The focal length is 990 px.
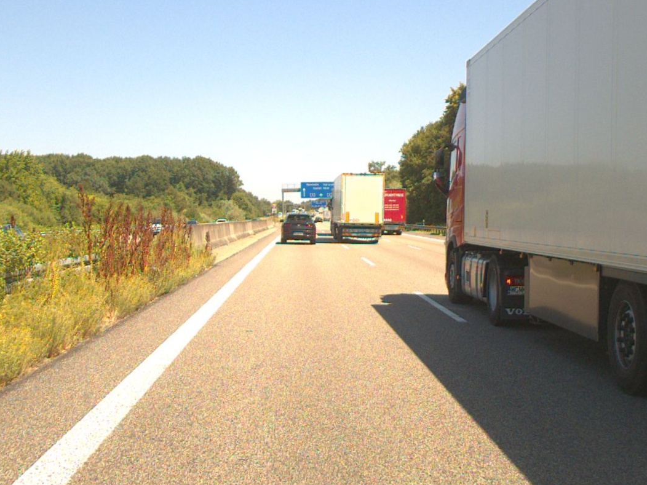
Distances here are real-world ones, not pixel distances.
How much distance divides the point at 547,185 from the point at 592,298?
1.92 meters

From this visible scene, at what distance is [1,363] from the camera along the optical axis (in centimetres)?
869

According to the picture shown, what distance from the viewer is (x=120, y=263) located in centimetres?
1838

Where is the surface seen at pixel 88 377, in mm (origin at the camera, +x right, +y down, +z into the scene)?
(-2166, 1188, 9182)

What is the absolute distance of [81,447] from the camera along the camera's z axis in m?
6.56

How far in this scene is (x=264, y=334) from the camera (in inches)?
505

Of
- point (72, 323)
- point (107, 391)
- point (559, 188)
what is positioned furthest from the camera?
point (72, 323)

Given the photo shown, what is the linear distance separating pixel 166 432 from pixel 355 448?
1376mm

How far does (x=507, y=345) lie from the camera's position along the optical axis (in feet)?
38.8

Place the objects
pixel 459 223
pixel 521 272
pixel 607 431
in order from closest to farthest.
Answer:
pixel 607 431, pixel 521 272, pixel 459 223

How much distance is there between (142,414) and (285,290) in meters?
12.7

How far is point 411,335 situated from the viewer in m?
12.8

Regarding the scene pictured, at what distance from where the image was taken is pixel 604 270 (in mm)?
9466

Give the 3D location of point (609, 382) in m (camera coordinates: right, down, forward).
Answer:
(2.67, 1.25, 9.31)

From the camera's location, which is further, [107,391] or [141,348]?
[141,348]

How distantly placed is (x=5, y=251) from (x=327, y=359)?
5093mm

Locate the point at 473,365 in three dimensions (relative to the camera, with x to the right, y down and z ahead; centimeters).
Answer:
(155, 120, 1028)

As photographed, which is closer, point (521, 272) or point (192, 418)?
point (192, 418)

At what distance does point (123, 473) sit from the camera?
585 cm

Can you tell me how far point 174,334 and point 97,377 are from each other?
11.0 ft

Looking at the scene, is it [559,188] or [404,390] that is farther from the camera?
[559,188]

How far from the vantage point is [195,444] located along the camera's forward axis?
6.66 meters

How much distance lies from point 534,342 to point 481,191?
3.82 m
